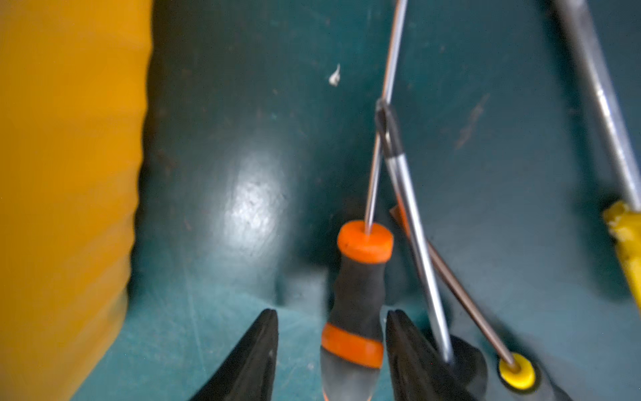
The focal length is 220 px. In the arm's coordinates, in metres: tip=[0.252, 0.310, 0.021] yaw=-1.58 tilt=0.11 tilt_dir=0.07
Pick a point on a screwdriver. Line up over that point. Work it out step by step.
Screwdriver: at (352, 347)
Spot straight below the gripper: (333, 328)
Gap right in the image ≈ 0.007 m
Gap up in the image ≈ 0.005 m (measured in the arm's xy plane; from this camera angle, the point appears below the landing spot)
Image right, in the arm's axes = (cos(yaw), sin(yaw)) = (cos(-1.58), sin(-1.58)) = (-0.009, -1.000)
Image up, in the arm's axes = (-sin(yaw), cos(yaw)) = (1.000, -0.009)
Move = gap right · image right + gap up · image up = 0.007 · (-0.009, -1.000) + 0.005 · (1.000, -0.009) = (0.005, -0.007) m
Target = tip + move = (0.252, 0.310) + (0.005, -0.007) = (0.257, 0.303) m
Length of the move = √(0.005² + (-0.007)²) = 0.009 m
Lined up before the move (within 0.02 m)? 0.009 < 0.02, so yes
